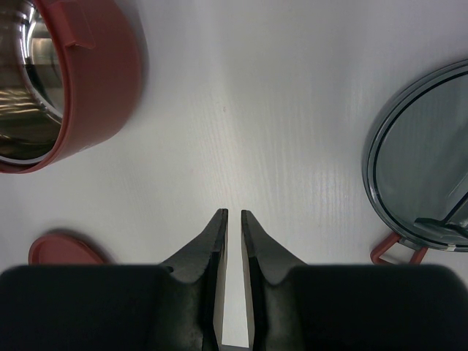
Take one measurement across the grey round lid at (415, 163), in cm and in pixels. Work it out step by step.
Real span ≈ 12.3 cm
Edges: (415, 82), (415, 242)
Span in pixels = 242 - 82 = 160 px
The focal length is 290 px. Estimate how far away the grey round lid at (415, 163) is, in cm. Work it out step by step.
Distance from the camera = focal length * real span / span in pixels = 290 * 12.3 / 160 = 22.3 cm
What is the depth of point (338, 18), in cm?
19.7
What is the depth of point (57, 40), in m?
0.156
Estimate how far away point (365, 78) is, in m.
0.206
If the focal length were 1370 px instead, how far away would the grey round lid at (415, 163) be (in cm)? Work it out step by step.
Distance from the camera = focal length * real span / span in pixels = 1370 * 12.3 / 160 = 105.3 cm
